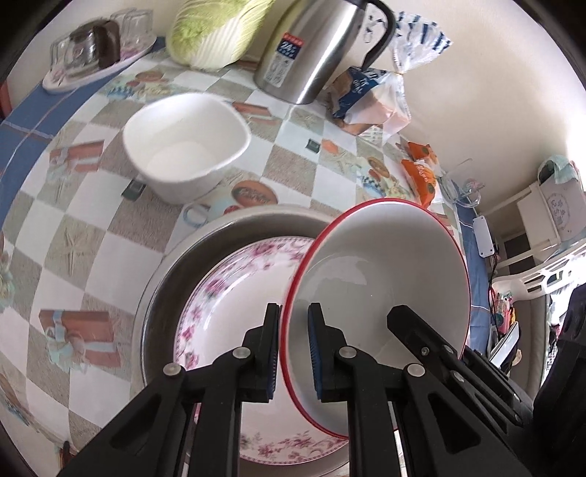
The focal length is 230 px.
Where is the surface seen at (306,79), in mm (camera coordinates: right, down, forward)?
(23, -276, 281)

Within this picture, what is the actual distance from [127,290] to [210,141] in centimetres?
17.3

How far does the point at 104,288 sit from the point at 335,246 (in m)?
0.19

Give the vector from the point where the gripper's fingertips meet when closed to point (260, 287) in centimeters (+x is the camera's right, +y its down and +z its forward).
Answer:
(-2.4, -0.7, 4.0)

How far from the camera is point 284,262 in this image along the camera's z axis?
17.6 centimetres

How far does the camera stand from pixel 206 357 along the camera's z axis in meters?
0.14

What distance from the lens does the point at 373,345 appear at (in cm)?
13.8

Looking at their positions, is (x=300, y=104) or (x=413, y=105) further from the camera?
(x=413, y=105)

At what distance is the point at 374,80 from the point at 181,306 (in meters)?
0.39

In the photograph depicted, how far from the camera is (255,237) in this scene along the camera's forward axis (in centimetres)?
15.8

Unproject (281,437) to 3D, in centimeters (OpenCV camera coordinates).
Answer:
(-0.8, 14.4, 13.2)

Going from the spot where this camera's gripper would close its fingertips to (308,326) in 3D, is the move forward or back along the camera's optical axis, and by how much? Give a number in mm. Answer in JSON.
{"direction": "back", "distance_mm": 23}

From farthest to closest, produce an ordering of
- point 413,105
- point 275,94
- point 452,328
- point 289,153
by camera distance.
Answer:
1. point 413,105
2. point 275,94
3. point 289,153
4. point 452,328

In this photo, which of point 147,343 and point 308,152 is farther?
point 308,152

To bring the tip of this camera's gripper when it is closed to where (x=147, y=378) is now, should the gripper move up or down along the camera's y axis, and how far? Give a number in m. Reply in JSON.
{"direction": "down", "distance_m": 0.041}

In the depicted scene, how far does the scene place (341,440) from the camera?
0.13 m

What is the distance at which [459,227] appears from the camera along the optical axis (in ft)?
1.46

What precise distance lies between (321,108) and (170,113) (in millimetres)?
280

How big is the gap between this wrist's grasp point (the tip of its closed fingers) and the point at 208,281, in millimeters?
56

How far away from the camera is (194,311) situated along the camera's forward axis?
130 mm

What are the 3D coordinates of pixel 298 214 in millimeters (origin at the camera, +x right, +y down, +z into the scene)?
(5, -29, 174)

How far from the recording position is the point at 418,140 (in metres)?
0.47

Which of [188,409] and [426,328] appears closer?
[188,409]

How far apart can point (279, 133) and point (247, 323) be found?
248 millimetres

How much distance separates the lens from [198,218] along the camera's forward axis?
20.3 centimetres

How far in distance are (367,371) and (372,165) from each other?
0.36 metres

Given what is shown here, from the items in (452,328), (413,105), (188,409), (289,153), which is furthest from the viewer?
(413,105)
